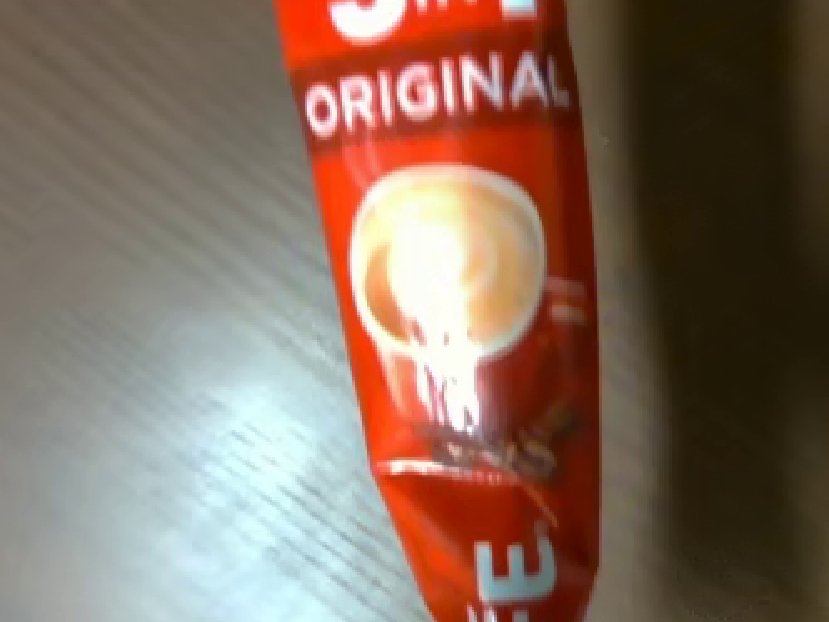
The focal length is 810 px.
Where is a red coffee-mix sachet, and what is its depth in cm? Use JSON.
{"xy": [430, 66], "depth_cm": 6.5}
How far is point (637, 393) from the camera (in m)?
0.14
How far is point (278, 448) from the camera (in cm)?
14.7
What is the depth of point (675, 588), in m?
0.14
